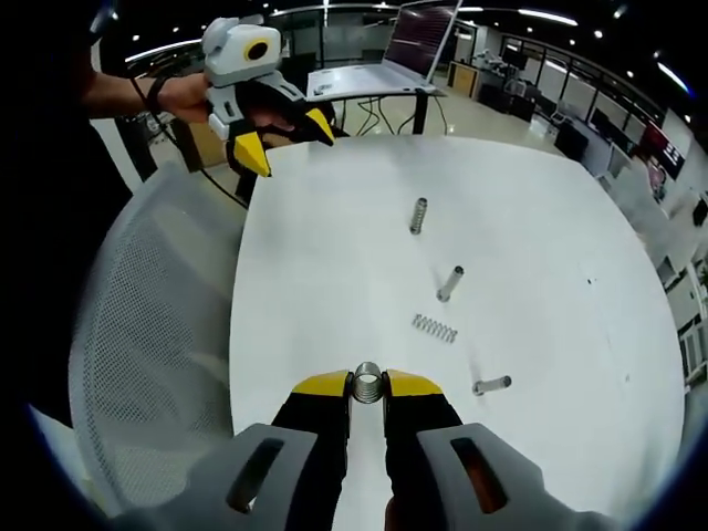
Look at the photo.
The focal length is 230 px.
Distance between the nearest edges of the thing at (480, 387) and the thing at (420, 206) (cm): 21.0
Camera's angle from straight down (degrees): 34
